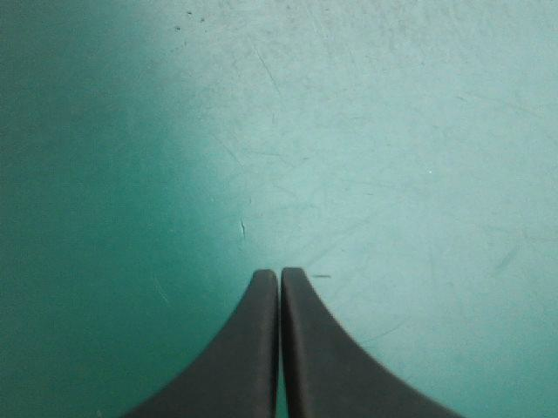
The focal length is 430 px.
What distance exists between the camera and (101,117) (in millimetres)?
252

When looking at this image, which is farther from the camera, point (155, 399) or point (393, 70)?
point (393, 70)

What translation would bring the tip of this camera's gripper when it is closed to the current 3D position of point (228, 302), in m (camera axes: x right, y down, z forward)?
(-0.026, 0.028, 0.103)

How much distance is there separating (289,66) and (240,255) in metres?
0.117

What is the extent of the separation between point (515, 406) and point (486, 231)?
0.085 meters

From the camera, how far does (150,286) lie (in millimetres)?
226

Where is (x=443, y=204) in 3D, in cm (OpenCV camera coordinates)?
(9.1, 0.9, 23.6)

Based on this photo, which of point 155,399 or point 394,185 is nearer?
point 155,399

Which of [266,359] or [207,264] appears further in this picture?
[207,264]

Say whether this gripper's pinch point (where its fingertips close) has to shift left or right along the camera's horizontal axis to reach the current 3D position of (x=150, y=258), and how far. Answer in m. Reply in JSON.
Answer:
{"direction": "left", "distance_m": 0.068}

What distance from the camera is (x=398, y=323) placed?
220mm

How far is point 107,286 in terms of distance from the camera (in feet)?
0.742

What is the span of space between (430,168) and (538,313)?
3.56 inches

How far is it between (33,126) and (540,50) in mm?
302

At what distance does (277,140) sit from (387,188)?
0.221 feet

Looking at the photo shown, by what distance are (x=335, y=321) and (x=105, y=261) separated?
0.574 feet

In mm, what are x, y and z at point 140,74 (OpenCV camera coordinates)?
(-81, -68, 260)

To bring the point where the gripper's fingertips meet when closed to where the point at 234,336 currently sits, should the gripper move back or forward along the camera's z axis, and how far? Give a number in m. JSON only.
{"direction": "back", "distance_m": 0.038}

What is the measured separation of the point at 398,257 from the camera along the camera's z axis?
8.99 inches

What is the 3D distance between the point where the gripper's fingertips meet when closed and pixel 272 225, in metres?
0.114

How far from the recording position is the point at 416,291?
0.224m

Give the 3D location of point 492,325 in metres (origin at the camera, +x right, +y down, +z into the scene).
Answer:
(0.109, 0.069, 0.219)

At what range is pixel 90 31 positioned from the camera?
10.56 inches

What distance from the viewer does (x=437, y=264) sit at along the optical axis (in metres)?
0.227

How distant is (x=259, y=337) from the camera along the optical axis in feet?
0.269
